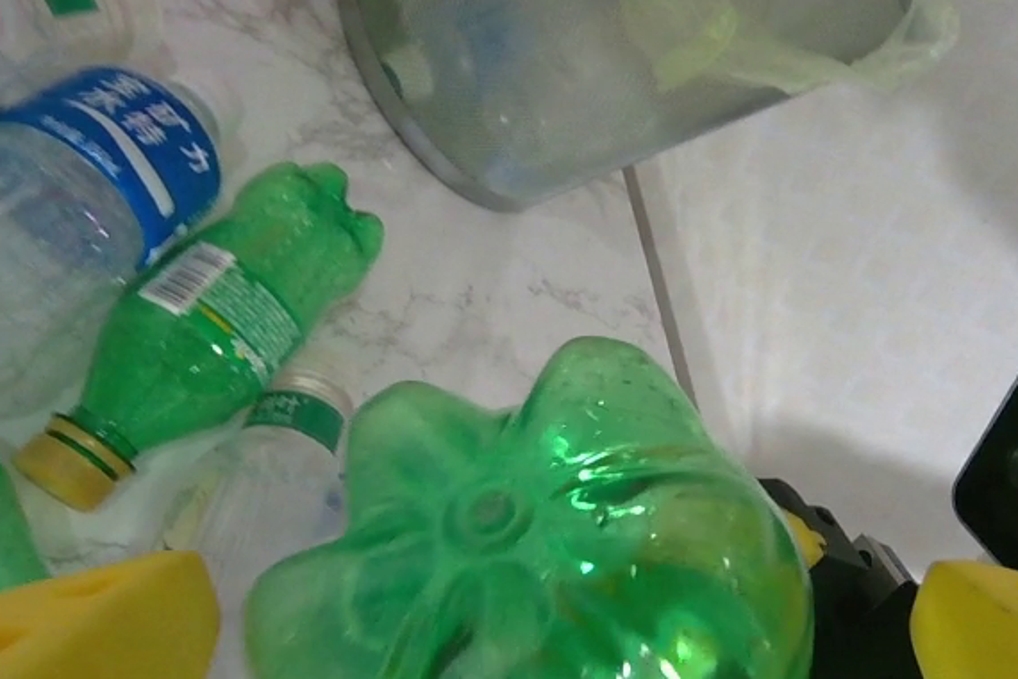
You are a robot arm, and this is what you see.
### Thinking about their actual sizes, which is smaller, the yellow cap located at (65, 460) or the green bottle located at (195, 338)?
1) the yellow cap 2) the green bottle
1

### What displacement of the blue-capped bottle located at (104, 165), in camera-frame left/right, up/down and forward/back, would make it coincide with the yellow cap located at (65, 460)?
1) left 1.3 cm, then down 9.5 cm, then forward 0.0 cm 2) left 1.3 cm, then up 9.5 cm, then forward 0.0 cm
1

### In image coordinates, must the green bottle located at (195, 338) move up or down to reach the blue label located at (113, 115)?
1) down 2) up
2

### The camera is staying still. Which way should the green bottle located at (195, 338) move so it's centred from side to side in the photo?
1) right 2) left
1

